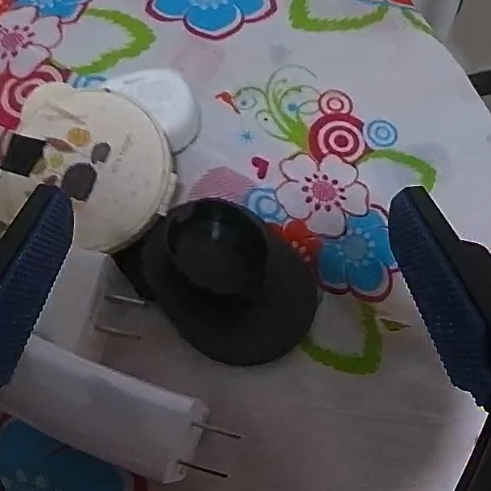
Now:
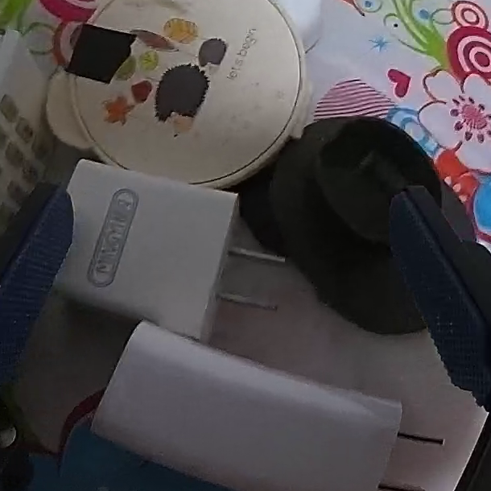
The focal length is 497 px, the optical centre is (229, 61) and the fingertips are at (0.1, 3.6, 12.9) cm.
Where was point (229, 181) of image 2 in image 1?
[112, 247]
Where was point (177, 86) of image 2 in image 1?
[75, 178]
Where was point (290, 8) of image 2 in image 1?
[161, 116]
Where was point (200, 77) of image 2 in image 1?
[91, 172]
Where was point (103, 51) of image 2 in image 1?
[24, 153]
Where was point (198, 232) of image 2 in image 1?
[78, 281]
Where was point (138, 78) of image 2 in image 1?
[49, 173]
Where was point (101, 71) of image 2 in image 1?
[23, 168]
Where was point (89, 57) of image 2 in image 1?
[15, 158]
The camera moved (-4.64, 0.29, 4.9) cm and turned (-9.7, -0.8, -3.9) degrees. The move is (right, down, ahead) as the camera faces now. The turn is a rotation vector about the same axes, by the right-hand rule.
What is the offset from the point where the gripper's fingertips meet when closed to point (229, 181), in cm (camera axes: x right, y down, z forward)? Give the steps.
Same point in image 1: (112, 247)
Lens distortion: too large to triangulate
Estimated depth: about 13.8 cm
Right of the camera = (x - centre x) * depth / focal length = (229 - 229) * 13.8 / 497 = 0.0 cm
Down from the camera = (y - centre y) * depth / focal length = (181 - 61) * 13.8 / 497 = 3.3 cm
From the fingertips = (right, down, depth) - fingertips = (0.0, 3.3, 13.8) - (0.1, 3.6, 12.9) = (-0.1, -0.3, 0.9) cm
Between the fingers? maybe
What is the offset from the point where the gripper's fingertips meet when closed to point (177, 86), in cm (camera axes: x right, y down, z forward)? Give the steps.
Same point in image 1: (75, 178)
Lens distortion: too large to triangulate
Estimated depth: about 14.9 cm
Right of the camera = (x - centre x) * depth / focal length = (177 - 229) * 14.9 / 497 = -1.6 cm
Down from the camera = (y - centre y) * depth / focal length = (86 - 61) * 14.9 / 497 = 0.7 cm
From the fingertips = (right, down, depth) - fingertips = (-1.6, 0.7, 14.9) - (0.1, 3.6, 12.9) = (-1.7, -2.9, 2.0) cm
Between the fingers? no
